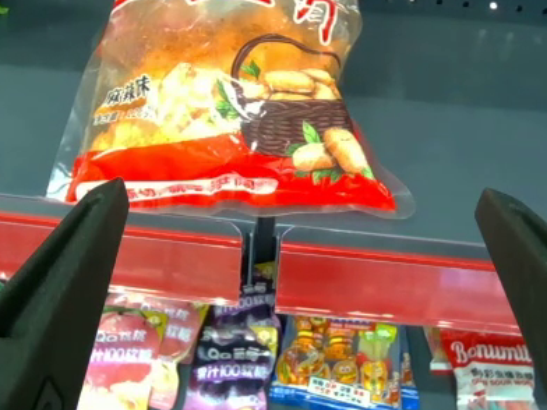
Query: Estimate depth: the point at (479,36). Answer in a sentence.
Result: Judging by eye, the point at (479,36) is 0.420 m from the camera.
Query: what is distance between the point at (225,375) and the point at (57,55)
Answer in a sentence.
Result: The Euclidean distance from the point at (225,375) to the point at (57,55) measures 0.426 m.
Query: What's the distance from my viewpoint to the point at (272,202)? Answer in a sentence.
Result: The distance from the camera to the point at (272,202) is 0.253 m.
